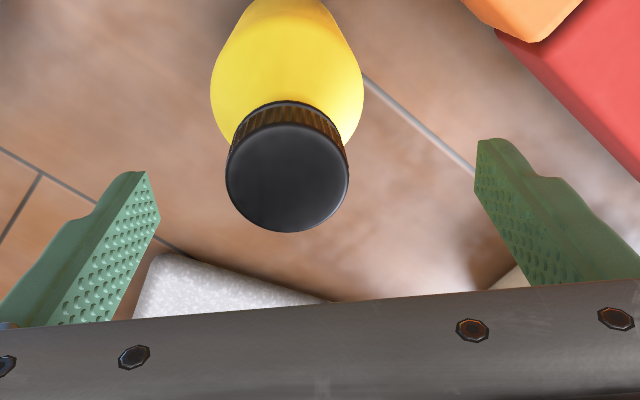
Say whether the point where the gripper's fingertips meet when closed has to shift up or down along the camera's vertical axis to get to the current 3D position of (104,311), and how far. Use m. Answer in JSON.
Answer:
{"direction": "down", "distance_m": 0.036}

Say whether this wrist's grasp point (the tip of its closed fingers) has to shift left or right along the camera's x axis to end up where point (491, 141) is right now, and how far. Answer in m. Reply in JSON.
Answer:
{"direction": "right", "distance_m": 0.058}

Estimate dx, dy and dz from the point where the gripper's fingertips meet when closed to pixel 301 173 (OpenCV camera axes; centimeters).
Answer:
(-0.1, 0.1, -6.7)

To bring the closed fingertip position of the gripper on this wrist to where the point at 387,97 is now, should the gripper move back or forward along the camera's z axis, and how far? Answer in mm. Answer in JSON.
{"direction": "forward", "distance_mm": 71}

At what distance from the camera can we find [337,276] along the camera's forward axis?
287 millimetres

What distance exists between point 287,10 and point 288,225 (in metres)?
0.08

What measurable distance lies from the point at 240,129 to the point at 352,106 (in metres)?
0.04

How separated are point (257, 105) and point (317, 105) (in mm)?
15

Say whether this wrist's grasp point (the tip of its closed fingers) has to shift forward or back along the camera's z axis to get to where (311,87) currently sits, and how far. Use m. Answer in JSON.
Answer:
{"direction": "back", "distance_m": 0.043}

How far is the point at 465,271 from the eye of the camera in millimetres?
291

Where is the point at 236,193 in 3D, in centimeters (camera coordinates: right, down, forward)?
(-1.7, -0.1, 9.8)

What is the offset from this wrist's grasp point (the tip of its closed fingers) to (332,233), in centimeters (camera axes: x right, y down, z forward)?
(1.0, 2.6, 10.8)

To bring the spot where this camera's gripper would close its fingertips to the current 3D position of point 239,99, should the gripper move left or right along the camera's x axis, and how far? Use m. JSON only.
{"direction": "left", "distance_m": 0.019}

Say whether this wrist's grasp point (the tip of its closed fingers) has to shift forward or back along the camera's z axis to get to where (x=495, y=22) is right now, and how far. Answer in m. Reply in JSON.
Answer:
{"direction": "forward", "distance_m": 0.025}

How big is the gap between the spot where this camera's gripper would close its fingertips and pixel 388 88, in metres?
0.09

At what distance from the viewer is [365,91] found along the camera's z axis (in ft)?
0.76

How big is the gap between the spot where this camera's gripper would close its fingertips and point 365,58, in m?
0.09

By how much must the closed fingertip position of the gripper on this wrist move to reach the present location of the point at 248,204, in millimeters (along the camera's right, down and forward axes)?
(-13, 8, -64)

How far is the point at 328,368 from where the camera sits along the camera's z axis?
66mm

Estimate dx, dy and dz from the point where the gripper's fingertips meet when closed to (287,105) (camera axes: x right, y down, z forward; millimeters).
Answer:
(-5, -14, -61)
